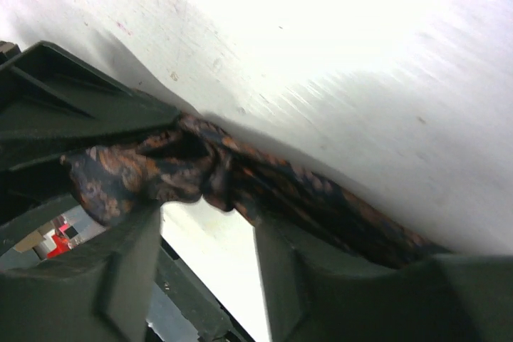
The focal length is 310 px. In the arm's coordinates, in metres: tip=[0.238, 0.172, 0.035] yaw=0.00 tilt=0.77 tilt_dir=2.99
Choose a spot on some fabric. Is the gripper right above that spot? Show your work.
Fabric: pixel (191, 163)
Where the gripper would land: (239, 182)
Gap right in the image ~ -0.008 m
Gap up in the image ~ 0.025 m
Image right, in the arm's axes = (cos(yaw), sin(yaw)) = (cos(0.00), sin(0.00)) = (1.000, 0.000)
Image up, in the arm's axes = (-sin(yaw), cos(yaw)) = (0.000, 1.000)
Move = gap right * image right + gap up * image up = -0.008 * (1.000, 0.000) + 0.025 * (0.000, 1.000) = (-0.008, 0.025) m
New position = tip + move = (0.238, 0.172) + (-0.008, 0.025) = (0.230, 0.197) m
Length of the move = sqrt((-0.008)**2 + 0.025**2) = 0.026 m
Lined up (within 0.02 m)? 0.026 >= 0.02, so no
